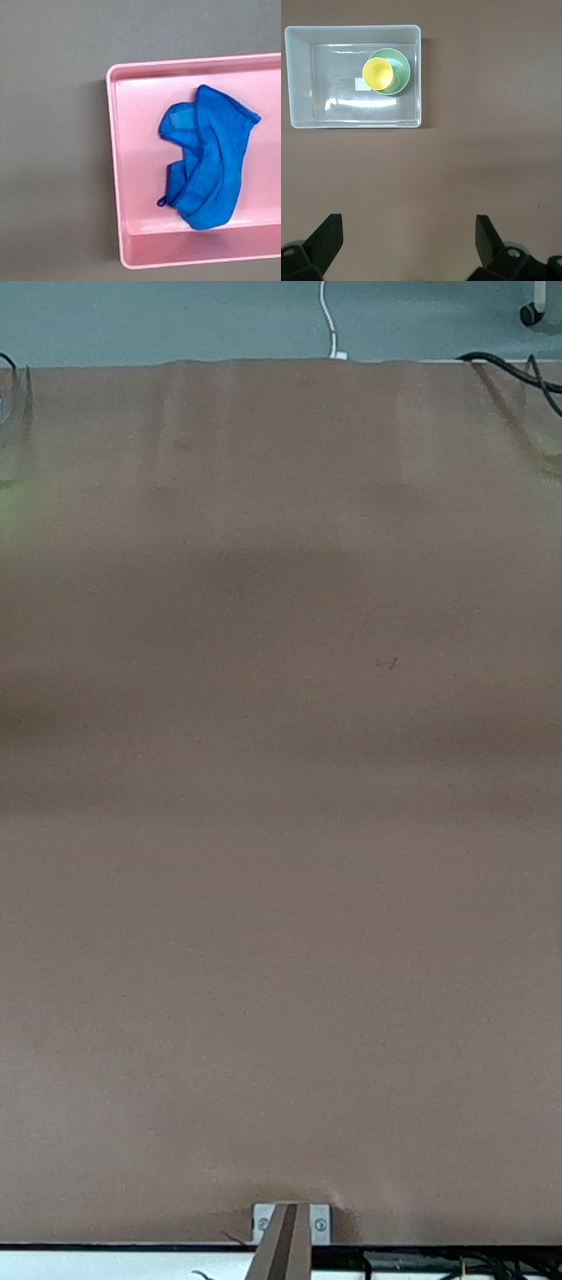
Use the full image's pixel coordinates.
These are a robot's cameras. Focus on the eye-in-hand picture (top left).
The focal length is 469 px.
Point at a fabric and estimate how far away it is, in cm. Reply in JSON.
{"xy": [205, 169], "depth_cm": 61.1}
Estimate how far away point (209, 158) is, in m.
0.608
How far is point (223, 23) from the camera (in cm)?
61.4
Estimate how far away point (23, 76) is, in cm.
62.5
